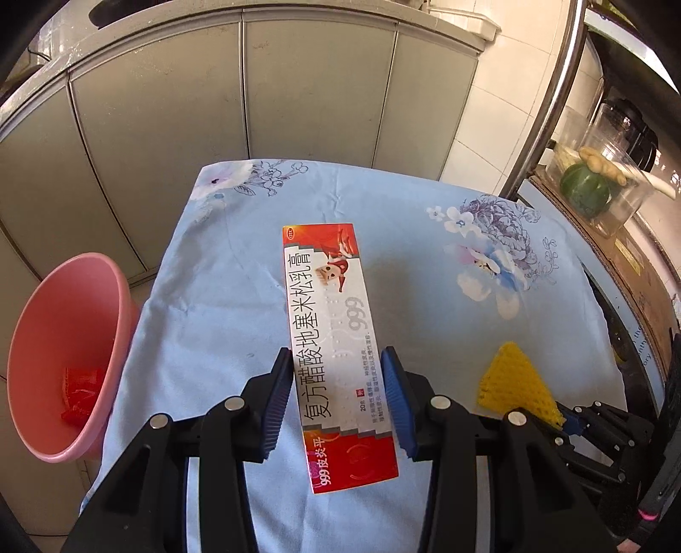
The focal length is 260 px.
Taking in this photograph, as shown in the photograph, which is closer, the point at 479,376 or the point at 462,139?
the point at 479,376

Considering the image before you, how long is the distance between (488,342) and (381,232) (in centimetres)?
14.3

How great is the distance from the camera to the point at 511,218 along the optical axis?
28.8cm

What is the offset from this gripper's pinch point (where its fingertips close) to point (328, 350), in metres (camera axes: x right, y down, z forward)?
(-0.004, -0.009, -0.022)

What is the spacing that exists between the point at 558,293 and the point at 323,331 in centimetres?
29.8

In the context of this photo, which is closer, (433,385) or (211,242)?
(433,385)

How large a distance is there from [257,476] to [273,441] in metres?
0.085

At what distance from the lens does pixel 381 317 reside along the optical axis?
197 mm

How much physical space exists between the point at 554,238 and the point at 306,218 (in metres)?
0.345

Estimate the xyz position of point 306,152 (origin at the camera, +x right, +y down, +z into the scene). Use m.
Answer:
(-0.090, -0.380, 0.656)

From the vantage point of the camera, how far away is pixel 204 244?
0.215 metres

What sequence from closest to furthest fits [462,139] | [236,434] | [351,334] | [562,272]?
1. [236,434]
2. [351,334]
3. [562,272]
4. [462,139]

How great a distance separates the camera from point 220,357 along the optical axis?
163mm

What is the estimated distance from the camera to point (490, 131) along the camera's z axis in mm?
690

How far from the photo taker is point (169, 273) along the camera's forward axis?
0.185 metres

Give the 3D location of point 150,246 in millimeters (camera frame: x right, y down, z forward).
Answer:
(-552, -124, 617)

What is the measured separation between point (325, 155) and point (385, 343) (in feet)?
2.198

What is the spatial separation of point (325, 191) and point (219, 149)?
443 mm

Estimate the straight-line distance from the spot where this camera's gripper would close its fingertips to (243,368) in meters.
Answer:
0.073

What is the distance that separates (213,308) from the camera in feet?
0.601

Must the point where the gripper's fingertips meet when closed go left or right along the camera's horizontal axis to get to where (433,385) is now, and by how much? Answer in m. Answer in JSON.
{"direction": "right", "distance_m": 0.068}

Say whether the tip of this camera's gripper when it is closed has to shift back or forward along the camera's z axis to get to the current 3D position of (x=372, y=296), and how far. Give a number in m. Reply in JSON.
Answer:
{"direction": "forward", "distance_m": 0.076}

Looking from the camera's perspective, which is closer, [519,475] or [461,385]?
[519,475]

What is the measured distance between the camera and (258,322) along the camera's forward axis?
0.183 m

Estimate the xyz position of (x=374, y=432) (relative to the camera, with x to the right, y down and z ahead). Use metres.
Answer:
(0.014, 0.059, 0.095)

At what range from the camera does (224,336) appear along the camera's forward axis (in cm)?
17.2

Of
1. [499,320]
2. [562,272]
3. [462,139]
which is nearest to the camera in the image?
[499,320]
